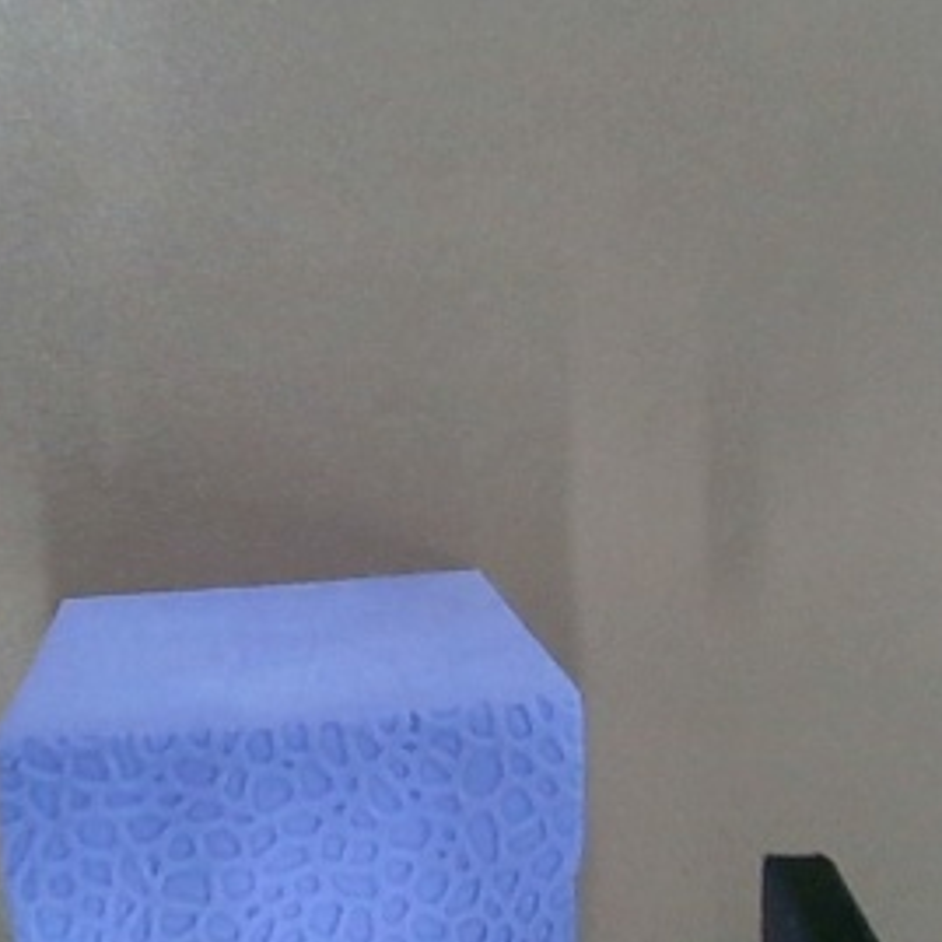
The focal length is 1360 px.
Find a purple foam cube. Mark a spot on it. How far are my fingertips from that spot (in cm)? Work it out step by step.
Where the fingertips would meet: pixel (367, 884), depth: about 16.4 cm
Purple foam cube: pixel (288, 807), depth: about 13.6 cm
Forward = object depth - fingertip depth = 13.6 - 16.4 = -2.8 cm
Right of the fingertips: about -0.6 cm
Down from the fingertips: about -1.8 cm
Straight-line distance = sqrt(forward^2 + right^2 + down^2) = sqrt((-2.8)^2 + (-0.6)^2 + (-1.8)^2) = 3.4 cm
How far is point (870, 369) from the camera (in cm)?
20.7
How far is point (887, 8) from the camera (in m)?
0.20
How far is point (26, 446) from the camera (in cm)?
18.8
